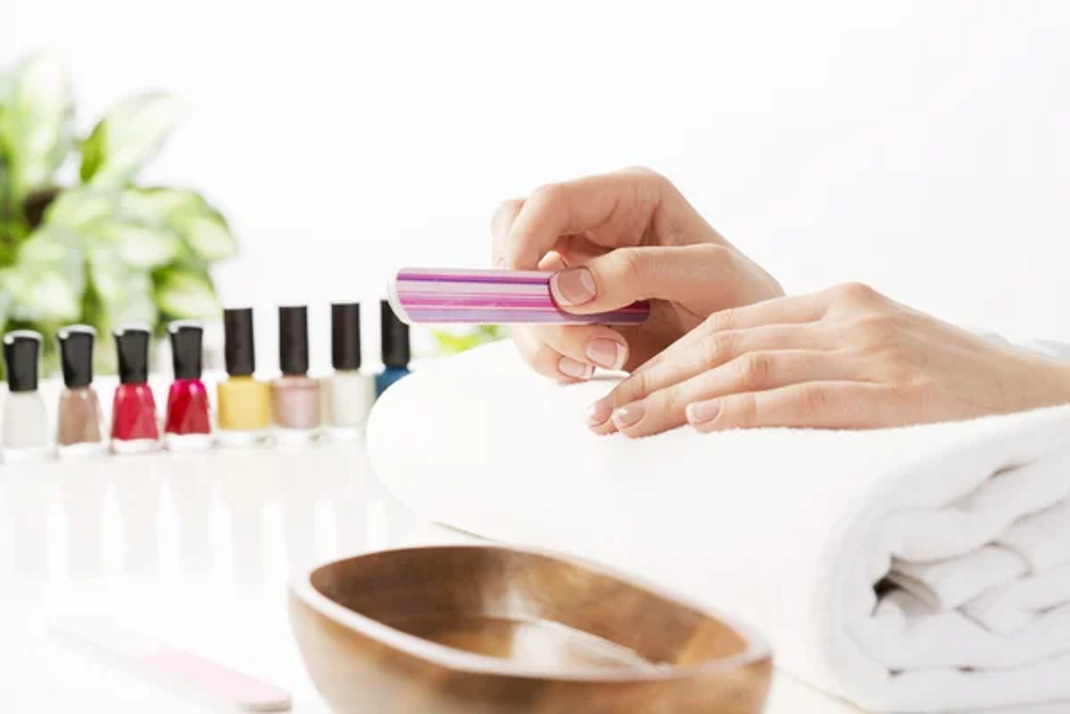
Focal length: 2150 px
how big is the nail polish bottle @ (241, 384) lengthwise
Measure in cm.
8
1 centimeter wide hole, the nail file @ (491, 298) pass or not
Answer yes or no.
no
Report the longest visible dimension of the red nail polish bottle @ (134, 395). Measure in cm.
7
